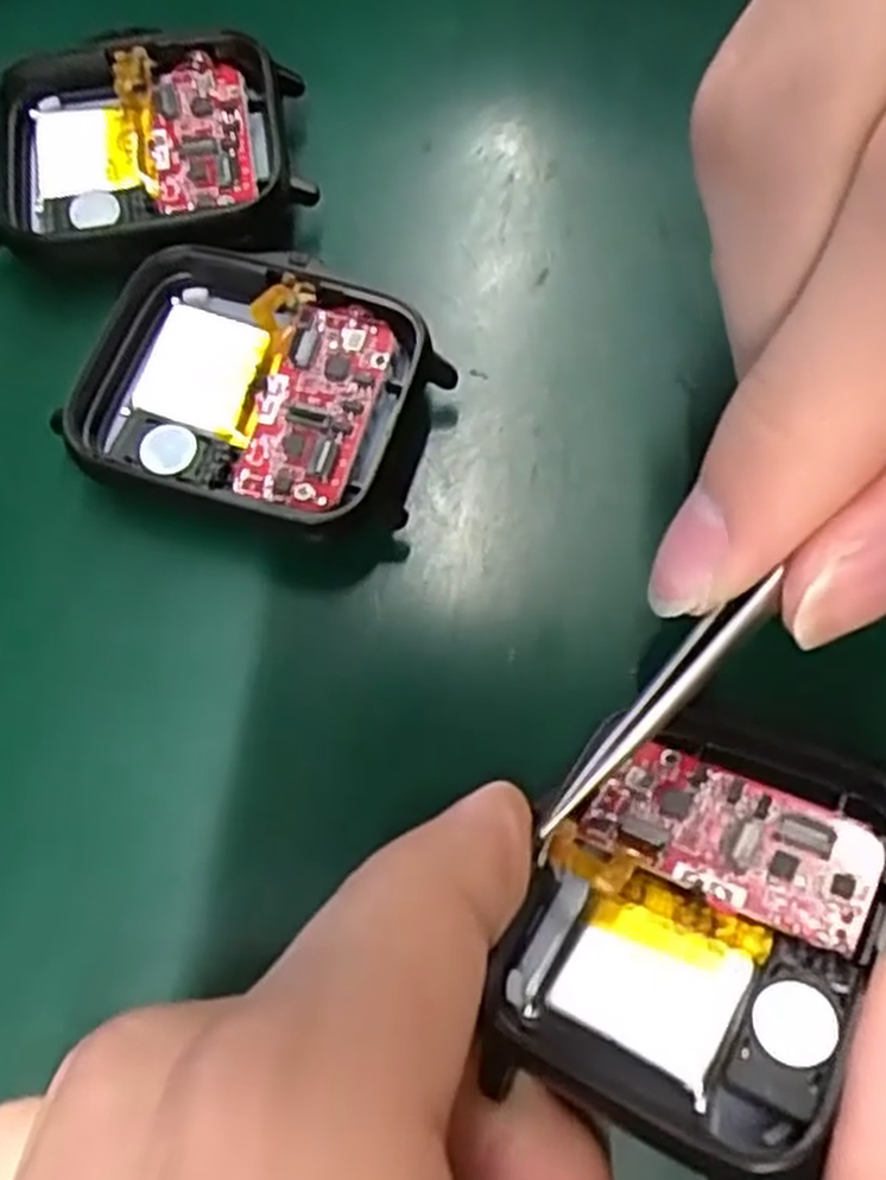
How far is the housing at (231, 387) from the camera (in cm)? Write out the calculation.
Edge pixels: (83, 365), (422, 450)
Real size ~ 4.8 cm
Size in pixels = sqrt((422 - 83)**2 + (450 - 365)**2) = 349 px
Focal length ~ 940 px
Depth = focal length * real size / size in pixels = 940 * 4.8 / 349 = 12.9 cm
